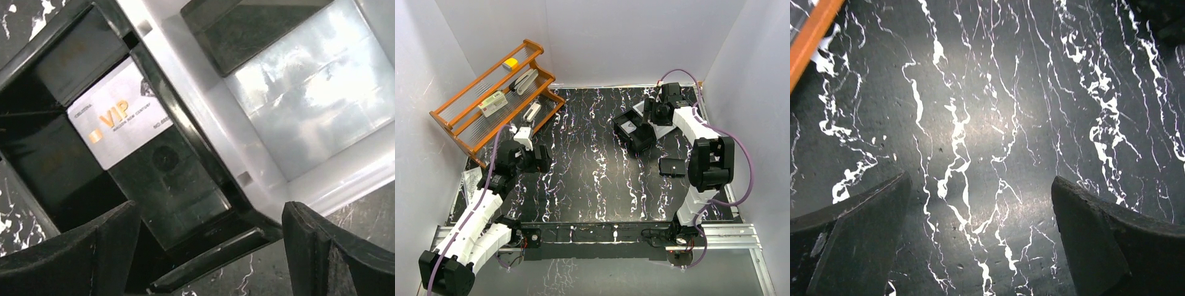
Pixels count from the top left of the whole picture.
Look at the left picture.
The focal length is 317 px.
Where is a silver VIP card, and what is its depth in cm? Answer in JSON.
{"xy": [120, 116], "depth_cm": 24.3}
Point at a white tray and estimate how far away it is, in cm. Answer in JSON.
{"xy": [387, 148], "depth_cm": 18.5}
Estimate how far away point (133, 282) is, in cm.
22.2
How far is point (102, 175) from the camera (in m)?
0.26
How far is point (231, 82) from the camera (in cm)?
22.5
